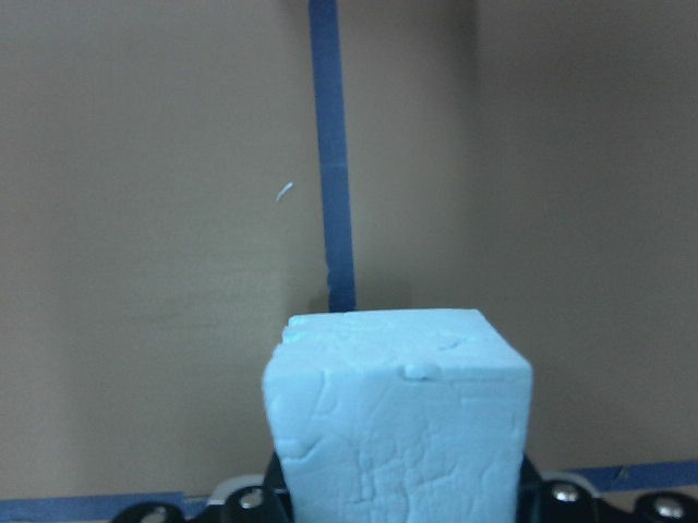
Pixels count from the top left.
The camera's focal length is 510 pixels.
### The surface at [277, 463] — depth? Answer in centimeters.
Around 11.7 cm

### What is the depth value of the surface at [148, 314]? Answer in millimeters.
Around 181 mm

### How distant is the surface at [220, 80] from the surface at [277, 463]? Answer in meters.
Around 0.126 m

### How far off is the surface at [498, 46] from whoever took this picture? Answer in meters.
Around 0.171 m

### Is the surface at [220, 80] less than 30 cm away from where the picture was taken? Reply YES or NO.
YES

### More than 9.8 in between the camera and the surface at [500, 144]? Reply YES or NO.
NO

